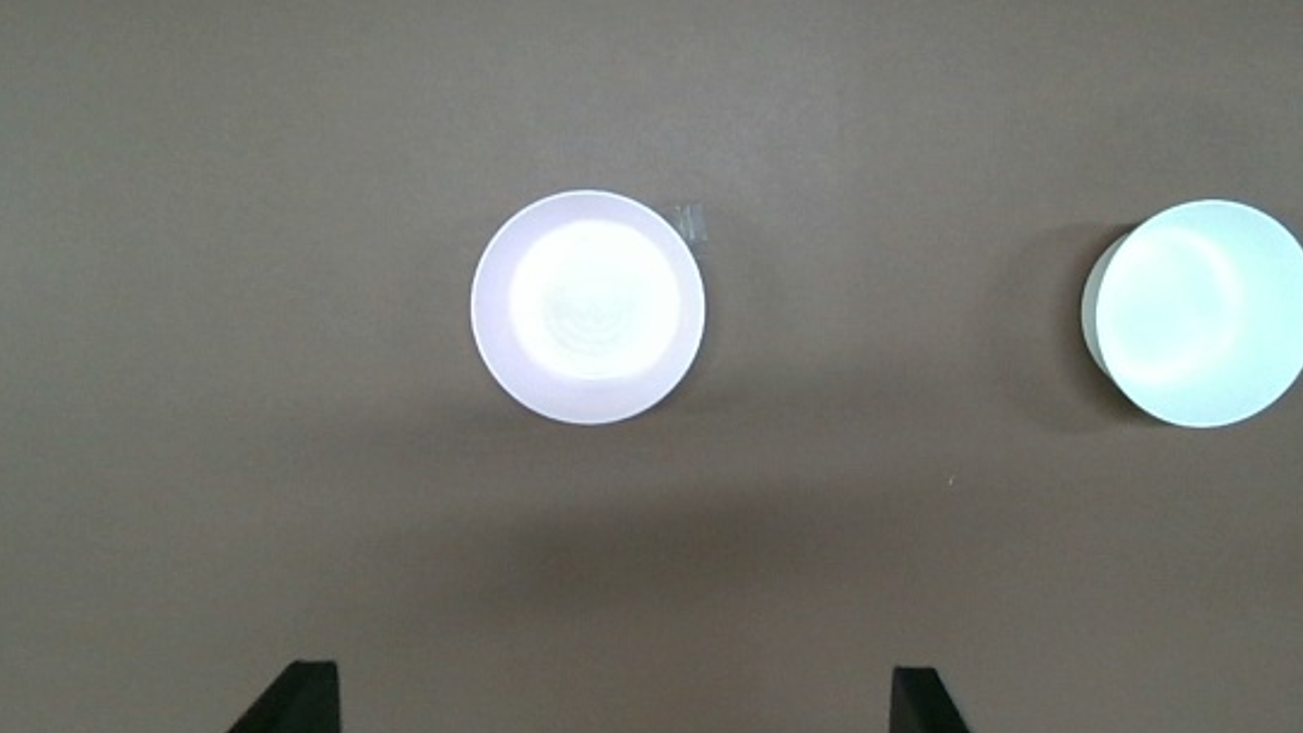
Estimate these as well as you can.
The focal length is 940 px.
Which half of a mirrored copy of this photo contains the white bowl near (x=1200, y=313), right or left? Left.
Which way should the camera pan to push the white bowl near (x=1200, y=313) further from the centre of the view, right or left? Left.
